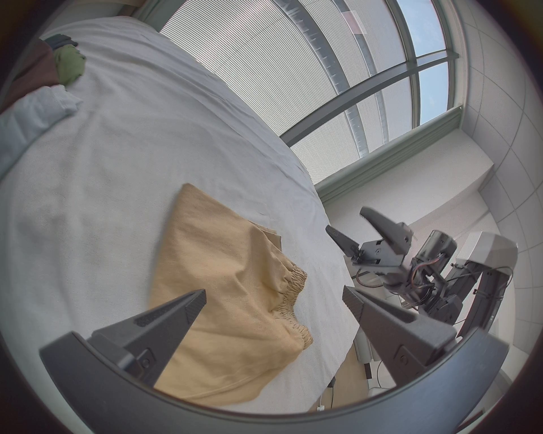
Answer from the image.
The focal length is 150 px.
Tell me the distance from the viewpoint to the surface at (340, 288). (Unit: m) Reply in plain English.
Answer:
Its depth is about 0.58 meters.
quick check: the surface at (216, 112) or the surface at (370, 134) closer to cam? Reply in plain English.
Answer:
That's the surface at (216, 112).
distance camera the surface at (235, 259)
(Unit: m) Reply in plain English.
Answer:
I'd estimate 0.16 meters.
